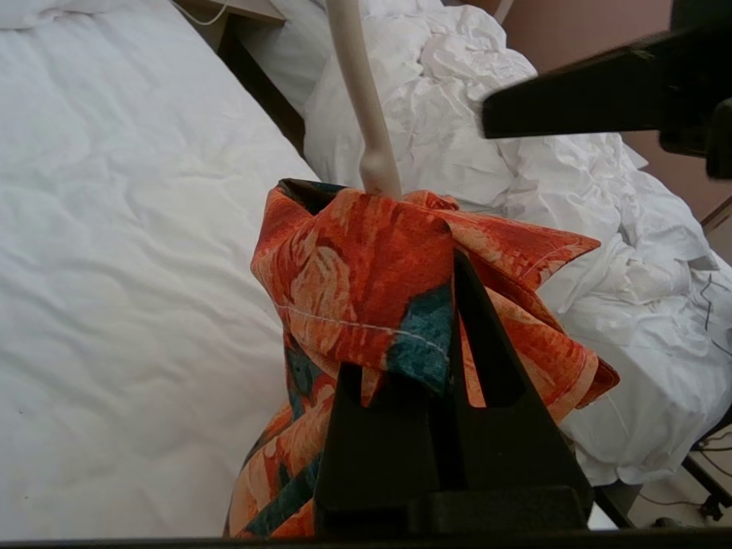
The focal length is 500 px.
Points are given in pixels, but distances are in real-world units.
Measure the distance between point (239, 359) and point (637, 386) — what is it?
794mm

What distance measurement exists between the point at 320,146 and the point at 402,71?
28.5cm

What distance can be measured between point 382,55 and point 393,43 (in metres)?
0.065

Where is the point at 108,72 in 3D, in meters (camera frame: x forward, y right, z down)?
(0.721, -0.376, -0.295)

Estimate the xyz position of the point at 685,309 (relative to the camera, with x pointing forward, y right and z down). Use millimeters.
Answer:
(1069, 697, 76)

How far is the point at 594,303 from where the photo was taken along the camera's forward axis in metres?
0.992

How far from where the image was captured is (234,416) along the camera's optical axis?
1.438 feet

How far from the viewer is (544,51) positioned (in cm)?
241.5

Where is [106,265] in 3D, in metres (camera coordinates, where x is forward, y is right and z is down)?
(0.480, -0.253, -0.009)

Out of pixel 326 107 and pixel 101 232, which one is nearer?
pixel 101 232

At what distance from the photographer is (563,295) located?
100.0cm

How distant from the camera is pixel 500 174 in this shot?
1116 mm

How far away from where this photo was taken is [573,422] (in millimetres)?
1045

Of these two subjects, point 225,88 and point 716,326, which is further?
point 716,326

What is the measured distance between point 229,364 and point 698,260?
130.6 cm

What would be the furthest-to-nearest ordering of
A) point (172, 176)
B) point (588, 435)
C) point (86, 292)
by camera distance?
point (588, 435)
point (172, 176)
point (86, 292)

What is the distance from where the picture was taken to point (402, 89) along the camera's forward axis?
123.2 cm

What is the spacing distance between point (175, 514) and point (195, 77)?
70.1 centimetres

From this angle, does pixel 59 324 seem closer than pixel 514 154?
Yes

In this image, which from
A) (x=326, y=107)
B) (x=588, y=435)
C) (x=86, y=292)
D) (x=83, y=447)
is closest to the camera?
(x=83, y=447)

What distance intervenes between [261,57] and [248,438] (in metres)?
1.455

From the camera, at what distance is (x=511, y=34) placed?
8.181 ft

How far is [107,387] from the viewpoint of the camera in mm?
401
